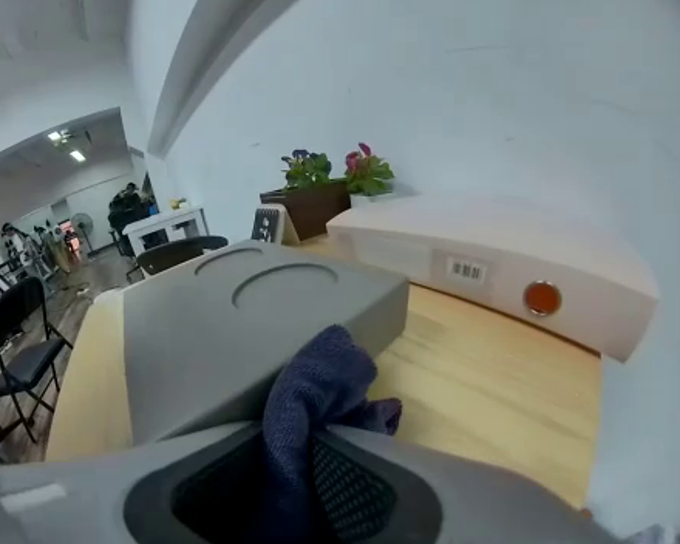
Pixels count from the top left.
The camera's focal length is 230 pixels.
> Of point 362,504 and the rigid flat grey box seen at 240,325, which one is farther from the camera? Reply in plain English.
Between the rigid flat grey box seen at 240,325 and point 362,504, the one lying at greater depth is the rigid flat grey box seen at 240,325.
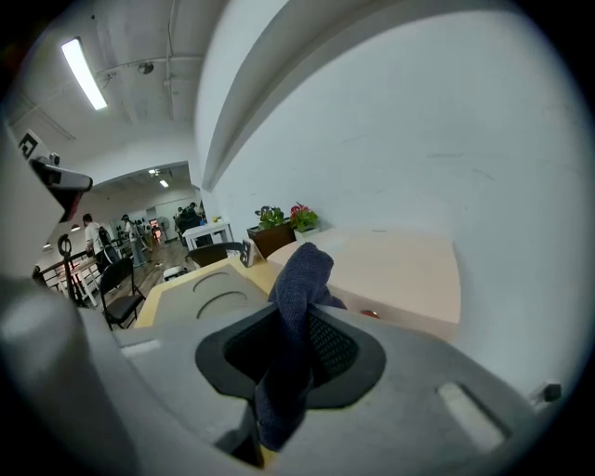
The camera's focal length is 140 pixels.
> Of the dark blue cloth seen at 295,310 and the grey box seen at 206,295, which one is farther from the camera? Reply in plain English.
Between the grey box seen at 206,295 and the dark blue cloth seen at 295,310, the one lying at greater depth is the grey box.
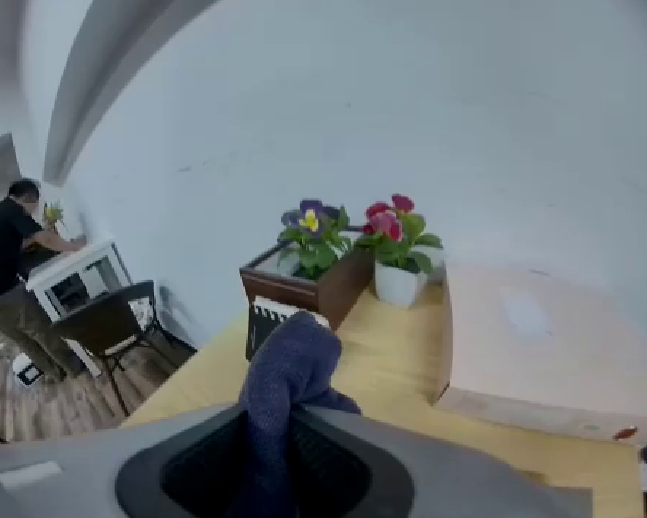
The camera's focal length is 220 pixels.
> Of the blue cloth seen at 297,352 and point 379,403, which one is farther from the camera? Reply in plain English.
Between point 379,403 and the blue cloth seen at 297,352, the one lying at greater depth is point 379,403.
